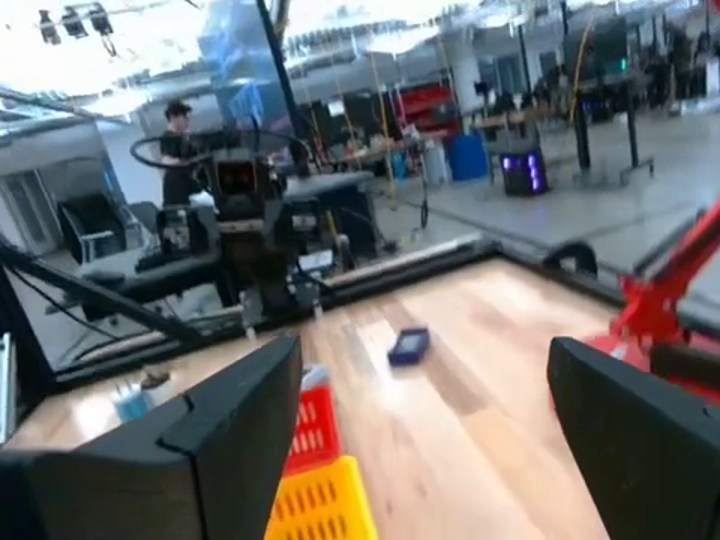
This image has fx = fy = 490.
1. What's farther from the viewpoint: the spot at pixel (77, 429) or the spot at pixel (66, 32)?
The spot at pixel (66, 32).
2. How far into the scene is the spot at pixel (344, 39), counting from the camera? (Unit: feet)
Roughly 14.0 ft from the viewpoint.
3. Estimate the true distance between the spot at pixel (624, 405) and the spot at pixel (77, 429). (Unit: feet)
My estimate is 2.2 ft.
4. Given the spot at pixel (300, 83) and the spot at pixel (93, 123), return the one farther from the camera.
Looks like the spot at pixel (300, 83).
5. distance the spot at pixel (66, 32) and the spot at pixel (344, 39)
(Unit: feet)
Around 6.9 ft.
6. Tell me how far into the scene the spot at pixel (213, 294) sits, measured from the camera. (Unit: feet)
3.9 ft or so.
